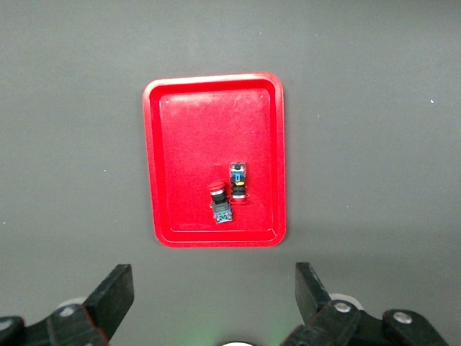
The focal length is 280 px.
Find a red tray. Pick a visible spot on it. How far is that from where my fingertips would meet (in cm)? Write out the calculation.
Where the fingertips would meet: at (215, 281), depth ≈ 16.4 cm
Red tray: at (207, 122), depth ≈ 55.7 cm
Forward = object depth - fingertip depth = 55.7 - 16.4 = 39.3 cm
Right of the fingertips ≈ -4.1 cm
Down from the fingertips ≈ -16.8 cm
Straight-line distance = √(forward² + right² + down²) = √(39.3² + (-4.1)² + (-16.8)²) = 42.9 cm
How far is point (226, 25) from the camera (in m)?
0.53
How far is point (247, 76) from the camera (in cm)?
52.1
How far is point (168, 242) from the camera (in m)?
0.58
